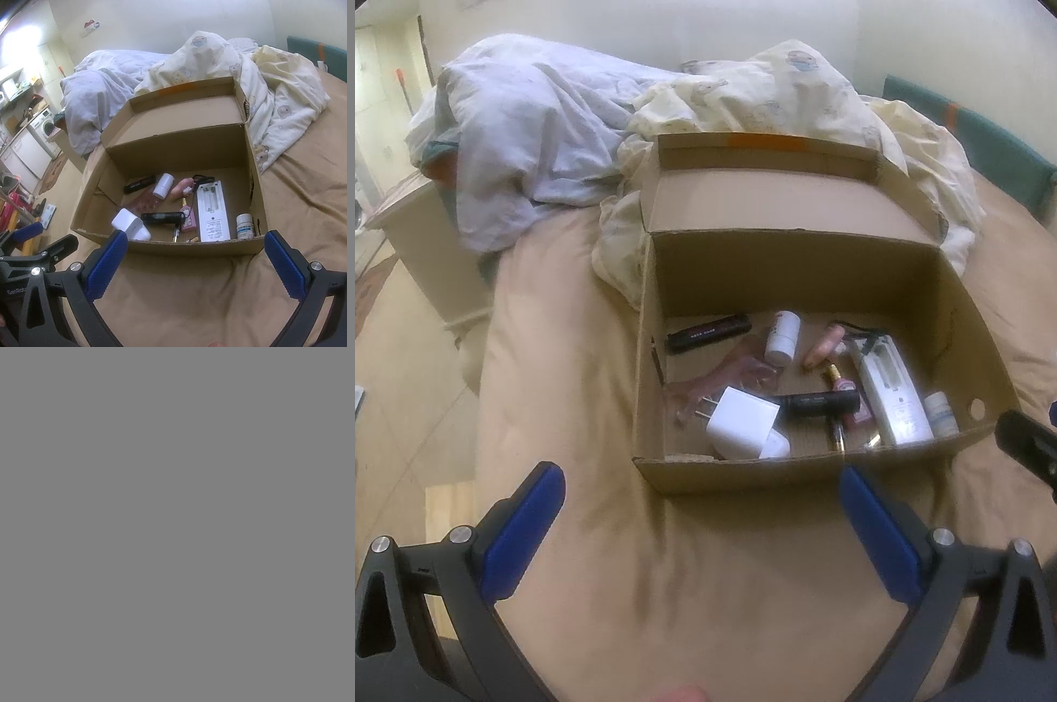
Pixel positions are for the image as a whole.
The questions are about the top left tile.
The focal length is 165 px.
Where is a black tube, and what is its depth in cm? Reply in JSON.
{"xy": [162, 217], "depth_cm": 26.7}
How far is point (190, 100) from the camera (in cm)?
37.3
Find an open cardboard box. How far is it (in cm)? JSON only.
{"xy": [198, 247], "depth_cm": 17.2}
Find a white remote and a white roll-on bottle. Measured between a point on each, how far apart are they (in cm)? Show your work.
White remote: at (213, 213), depth ≈ 25.3 cm
White roll-on bottle: at (164, 185), depth ≈ 30.6 cm
Offset across the image ≈ 9.8 cm
Depth offset = 30.6 - 25.3 = 5.3 cm
Distance = sqrt(offset across the image^2 + depth offset^2) = sqrt(9.8^2 + 5.3^2) = 11.1 cm
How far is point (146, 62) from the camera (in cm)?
76.3
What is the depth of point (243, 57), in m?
0.356
